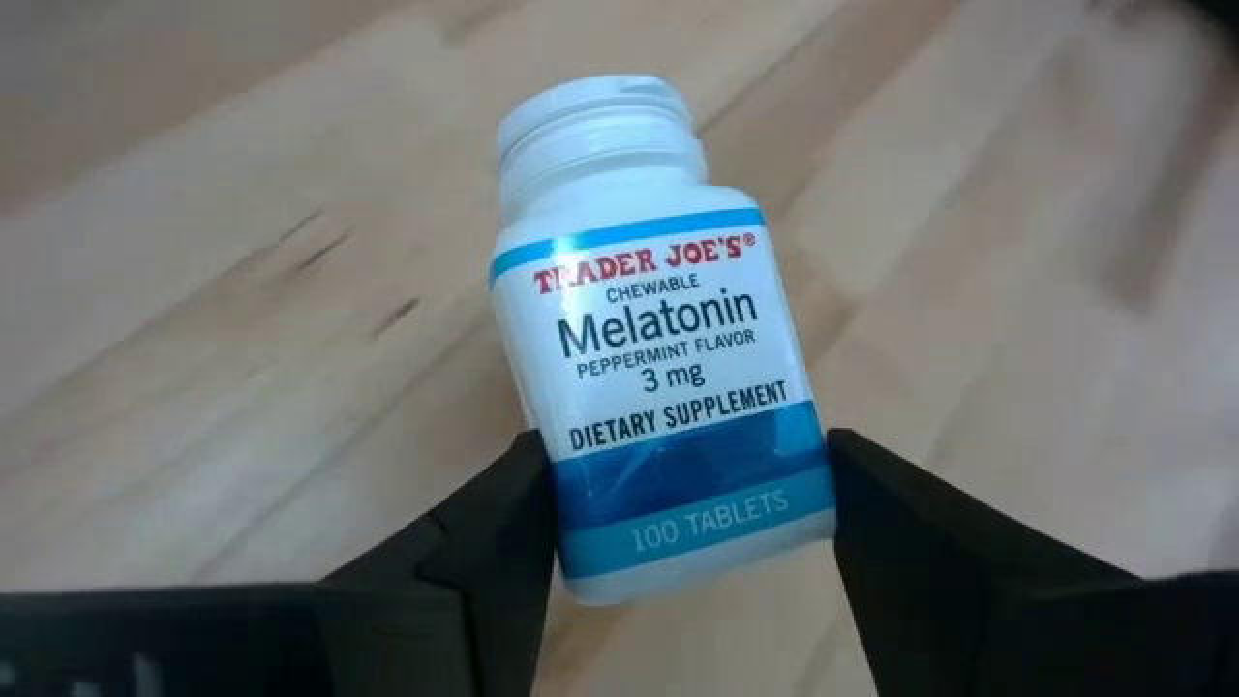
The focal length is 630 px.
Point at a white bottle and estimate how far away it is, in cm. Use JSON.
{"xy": [639, 299], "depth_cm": 9.8}
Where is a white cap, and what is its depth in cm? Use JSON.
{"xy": [608, 115], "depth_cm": 10.7}
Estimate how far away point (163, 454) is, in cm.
14.0
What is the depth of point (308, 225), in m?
0.168
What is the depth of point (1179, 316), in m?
0.234
